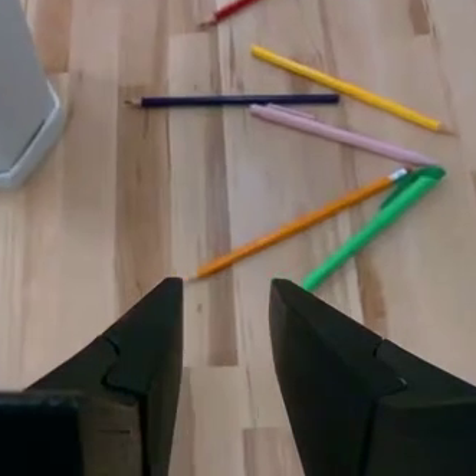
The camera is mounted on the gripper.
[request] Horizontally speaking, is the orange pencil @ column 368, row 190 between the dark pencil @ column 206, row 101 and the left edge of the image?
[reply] no
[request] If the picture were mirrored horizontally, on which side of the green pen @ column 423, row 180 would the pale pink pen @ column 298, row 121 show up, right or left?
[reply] right
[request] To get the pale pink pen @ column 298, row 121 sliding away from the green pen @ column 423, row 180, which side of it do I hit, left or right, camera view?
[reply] right
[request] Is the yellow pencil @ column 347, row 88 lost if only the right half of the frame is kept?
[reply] no
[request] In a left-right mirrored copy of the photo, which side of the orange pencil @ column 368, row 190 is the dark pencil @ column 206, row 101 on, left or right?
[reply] right
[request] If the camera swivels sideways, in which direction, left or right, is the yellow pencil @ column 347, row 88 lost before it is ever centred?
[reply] left
